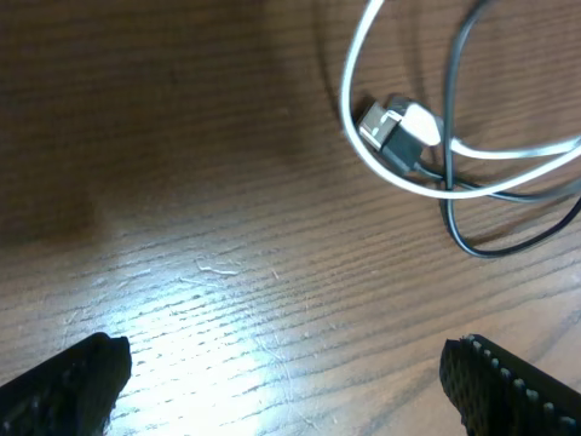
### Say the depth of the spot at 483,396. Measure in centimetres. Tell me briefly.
The depth of the spot at 483,396 is 8.3 cm.

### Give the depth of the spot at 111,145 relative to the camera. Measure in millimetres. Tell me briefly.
The estimated depth of the spot at 111,145 from the camera is 122 mm.

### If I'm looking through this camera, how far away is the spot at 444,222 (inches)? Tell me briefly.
The distance between the lens and the spot at 444,222 is 6.9 in.

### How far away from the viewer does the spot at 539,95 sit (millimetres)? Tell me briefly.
Looking through the camera, the spot at 539,95 is about 182 mm away.

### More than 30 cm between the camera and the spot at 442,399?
nope

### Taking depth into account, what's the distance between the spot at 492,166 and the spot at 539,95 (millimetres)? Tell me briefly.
distance from the spot at 492,166 to the spot at 539,95 is roughly 41 mm

